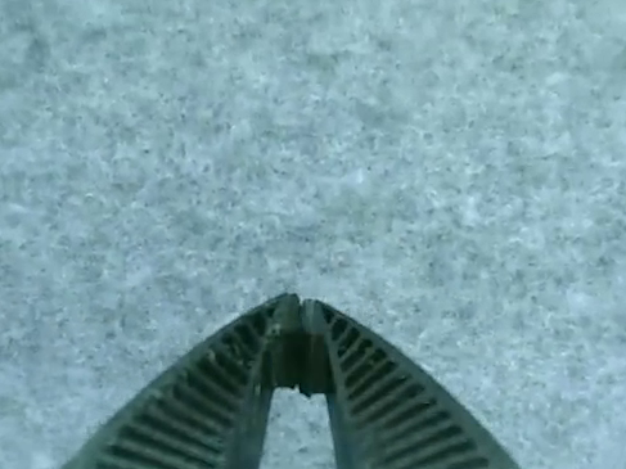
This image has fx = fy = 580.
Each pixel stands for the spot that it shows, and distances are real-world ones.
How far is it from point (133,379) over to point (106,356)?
The distance separating point (133,379) and point (106,356) is roughly 0.9 cm.
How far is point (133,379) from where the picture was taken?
In this image, the depth of point (133,379) is roughly 14.5 cm.
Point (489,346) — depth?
Along the camera's viewing axis, point (489,346) is 14.3 cm out.
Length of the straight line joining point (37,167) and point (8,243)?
Point (8,243) lies at a distance from point (37,167) of about 2.0 cm.
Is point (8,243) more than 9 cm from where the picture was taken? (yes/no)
Yes.
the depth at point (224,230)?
In this image, the depth of point (224,230) is roughly 14.9 cm.
